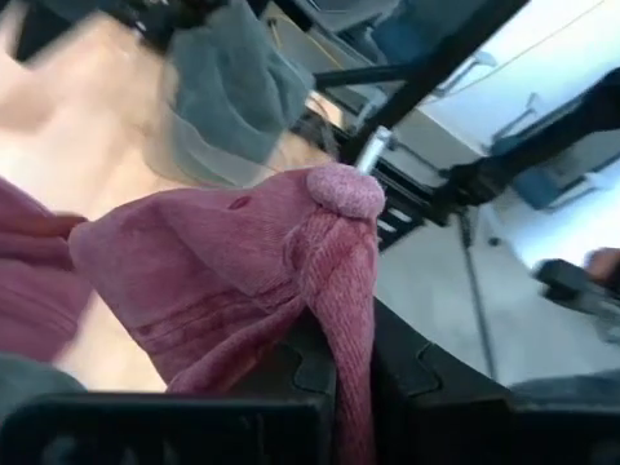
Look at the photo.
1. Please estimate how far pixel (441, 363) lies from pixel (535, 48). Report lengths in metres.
3.223
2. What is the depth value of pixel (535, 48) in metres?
2.716
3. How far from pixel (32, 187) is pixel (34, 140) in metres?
0.067
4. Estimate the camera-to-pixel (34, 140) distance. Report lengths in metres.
0.453
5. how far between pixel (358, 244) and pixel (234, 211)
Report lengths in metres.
0.035
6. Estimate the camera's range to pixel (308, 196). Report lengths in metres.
0.098
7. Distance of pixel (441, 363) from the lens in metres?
0.067
